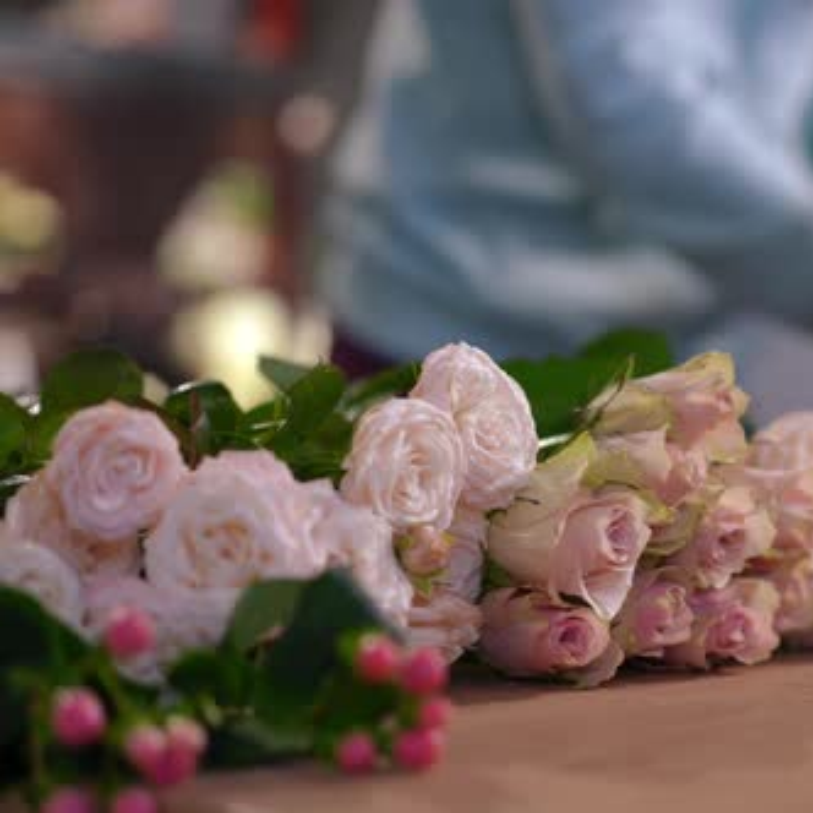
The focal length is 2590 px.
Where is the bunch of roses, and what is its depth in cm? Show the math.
Position in the image: (637, 539)
Edge pixels: (547, 674), (730, 358)
Span in the image = √((730 − 547)² + (674 − 358)²) = 365 px
Physical span ≈ 15.0 cm
Distance = focal length × physical span ÷ span in the image = 2590 × 15.0 ÷ 365 = 106.4 cm
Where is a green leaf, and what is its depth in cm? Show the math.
Position in the image: (312, 645)
Edge pixels: (263, 718), (353, 584)
Span in the image = √((353 − 263)² + (718 − 584)²) = 161 px
Physical span ≈ 5.7 cm
Distance = focal length × physical span ÷ span in the image = 2590 × 5.7 ÷ 161 = 91.7 cm
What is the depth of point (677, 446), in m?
1.07
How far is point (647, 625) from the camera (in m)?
1.06
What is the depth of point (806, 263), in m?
1.88
